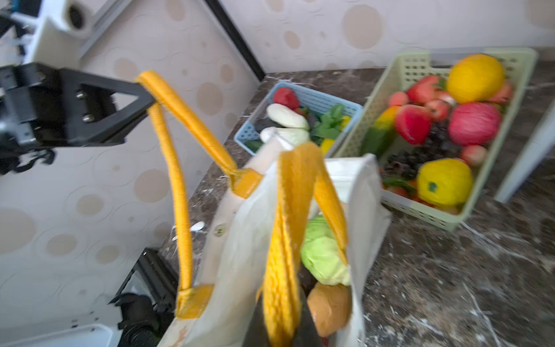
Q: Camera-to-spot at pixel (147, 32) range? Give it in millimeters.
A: Roughly 612 millimeters from the viewpoint.
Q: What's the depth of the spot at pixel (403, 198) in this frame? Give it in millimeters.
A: The spot at pixel (403, 198) sits about 326 millimeters away.
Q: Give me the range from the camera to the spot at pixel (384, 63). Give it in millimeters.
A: Looks like 581 millimeters.
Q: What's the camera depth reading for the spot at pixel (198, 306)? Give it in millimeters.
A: I'd estimate 245 millimeters.
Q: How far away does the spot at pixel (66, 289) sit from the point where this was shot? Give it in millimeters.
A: Depth: 614 millimeters.
